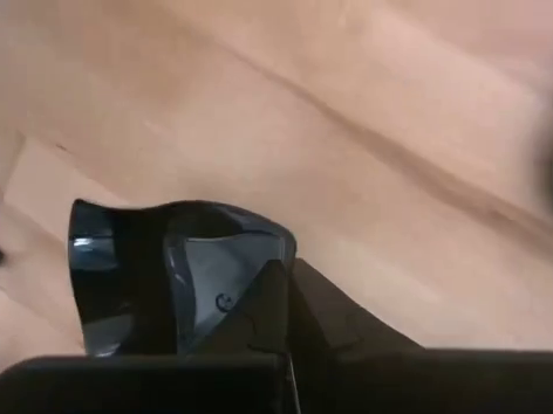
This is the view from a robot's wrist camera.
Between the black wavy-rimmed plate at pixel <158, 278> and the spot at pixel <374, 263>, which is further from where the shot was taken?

spot at pixel <374, 263>

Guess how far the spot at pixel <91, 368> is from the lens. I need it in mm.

33

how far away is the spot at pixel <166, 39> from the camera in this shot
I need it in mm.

175

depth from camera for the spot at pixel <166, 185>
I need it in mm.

187

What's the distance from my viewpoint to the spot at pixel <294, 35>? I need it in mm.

168

